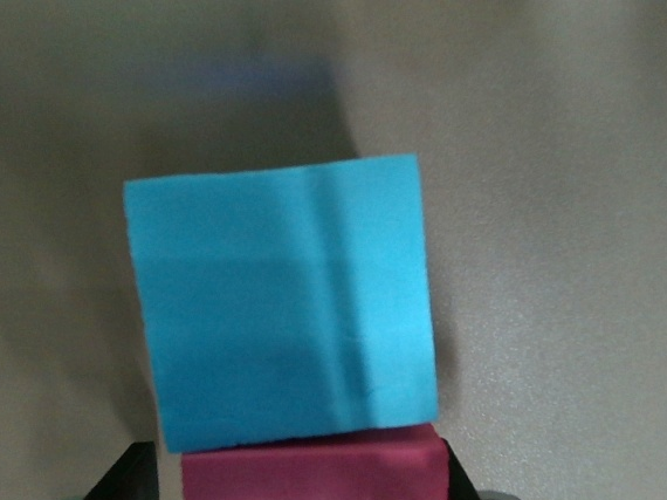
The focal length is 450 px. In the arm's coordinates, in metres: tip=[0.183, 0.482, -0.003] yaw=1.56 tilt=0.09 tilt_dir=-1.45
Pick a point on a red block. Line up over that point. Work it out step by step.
Red block: pixel (317, 498)
Spot straight below the gripper: (291, 445)
Gap right in the image ≈ 0.015 m
Gap up in the image ≈ 0.018 m (measured parallel to the ground, though from here the point appears below the landing spot)
Image right, in the arm's axes = (cos(yaw), sin(yaw)) = (cos(1.56), sin(1.56)) = (0.011, 1.000)
Image up, in the arm's axes = (-sin(yaw), cos(yaw)) = (-1.000, 0.011)
Move = gap right × image right + gap up × image up = 0.015 × (0.011, 1.000) + 0.018 × (-1.000, 0.011) = (-0.018, 0.015) m
New position = tip + move = (0.183, 0.482) + (-0.018, 0.015) = (0.165, 0.497) m
Distance to move = √((-0.018)² + 0.015²) = 0.023 m
Lined up to begin with (within 0.02 m)? 0.023 ≥ 0.02, so no
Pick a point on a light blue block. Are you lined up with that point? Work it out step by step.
Light blue block: pixel (283, 310)
Spot straight below the gripper: (291, 445)
Gap right in the image ≈ 0.008 m
Gap up in the image ≈ 0.062 m
Image right, in the arm's axes = (cos(yaw), sin(yaw)) = (cos(1.56), sin(1.56)) = (0.011, 1.000)
Image up, in the arm's axes = (-sin(yaw), cos(yaw)) = (-1.000, 0.011)
Move = gap right × image right + gap up × image up = 0.008 × (0.011, 1.000) + 0.062 × (-1.000, 0.011) = (-0.062, 0.009) m
New position = tip + move = (0.183, 0.482) + (-0.062, 0.009) = (0.121, 0.491) m
Distance to move = √((-0.062)² + 0.009²) = 0.063 m
Lined up (within 0.02 m)? 0.063 ≥ 0.02, so no
